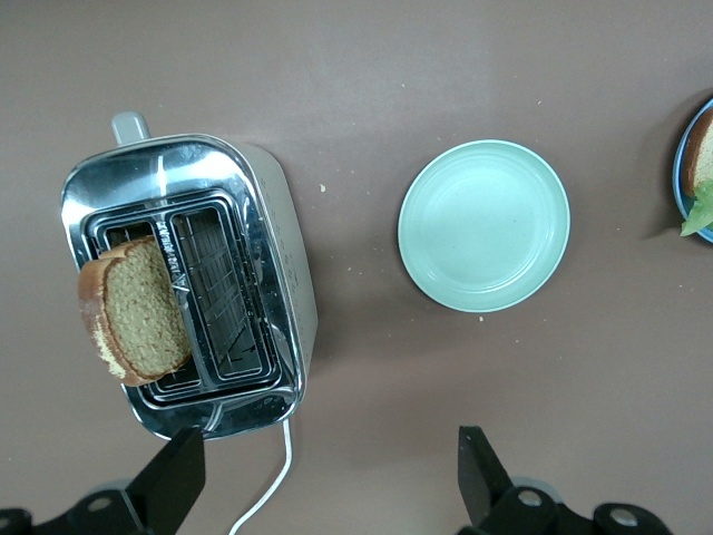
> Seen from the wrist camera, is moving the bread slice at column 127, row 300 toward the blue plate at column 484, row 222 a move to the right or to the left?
right
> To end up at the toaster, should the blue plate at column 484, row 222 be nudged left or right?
left
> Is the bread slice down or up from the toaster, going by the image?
down
